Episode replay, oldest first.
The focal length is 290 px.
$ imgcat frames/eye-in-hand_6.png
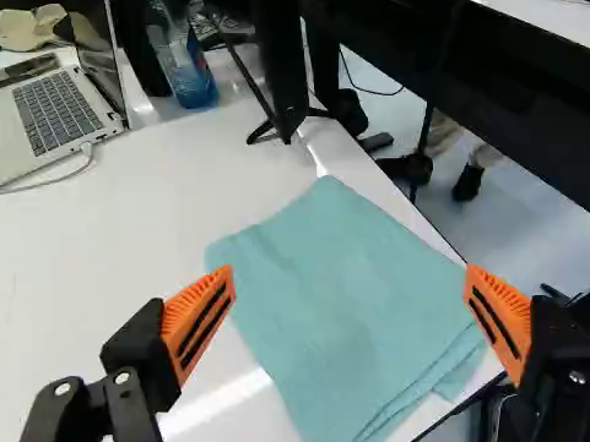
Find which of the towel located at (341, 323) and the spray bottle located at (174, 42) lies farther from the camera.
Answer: the spray bottle
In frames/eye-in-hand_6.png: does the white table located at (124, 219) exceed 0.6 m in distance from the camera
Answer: no
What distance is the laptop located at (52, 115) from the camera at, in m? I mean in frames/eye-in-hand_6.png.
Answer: 0.569 m
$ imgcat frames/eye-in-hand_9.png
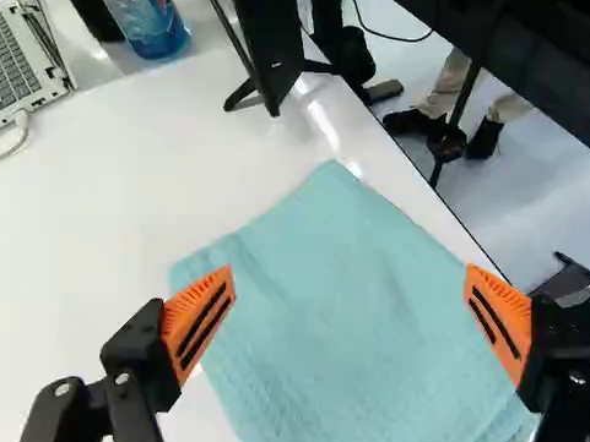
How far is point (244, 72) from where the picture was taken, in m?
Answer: 0.399 m
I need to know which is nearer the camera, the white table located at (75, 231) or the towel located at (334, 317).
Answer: the towel
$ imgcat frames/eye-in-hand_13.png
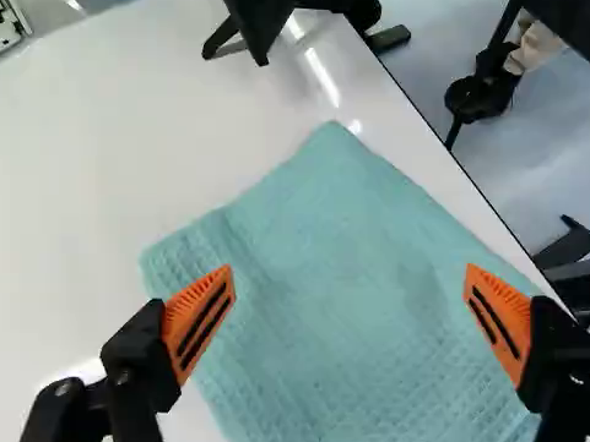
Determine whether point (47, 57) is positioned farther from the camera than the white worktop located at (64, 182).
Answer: yes
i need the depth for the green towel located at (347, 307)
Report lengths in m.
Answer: 0.204 m
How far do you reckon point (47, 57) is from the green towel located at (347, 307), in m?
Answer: 0.401 m
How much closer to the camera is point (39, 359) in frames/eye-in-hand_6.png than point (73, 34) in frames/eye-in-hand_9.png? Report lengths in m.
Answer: 0.174 m
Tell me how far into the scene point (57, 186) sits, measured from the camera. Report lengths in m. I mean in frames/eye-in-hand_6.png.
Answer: 0.472 m
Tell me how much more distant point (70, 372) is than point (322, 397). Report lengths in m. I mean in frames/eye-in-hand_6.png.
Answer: 0.054 m
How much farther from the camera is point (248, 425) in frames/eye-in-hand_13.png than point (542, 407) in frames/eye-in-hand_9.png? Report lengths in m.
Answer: 0.097 m
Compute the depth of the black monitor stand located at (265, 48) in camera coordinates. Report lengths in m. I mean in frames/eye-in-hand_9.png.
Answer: 0.248 m
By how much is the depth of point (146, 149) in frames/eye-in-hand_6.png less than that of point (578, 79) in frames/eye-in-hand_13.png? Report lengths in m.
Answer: 0.525 m
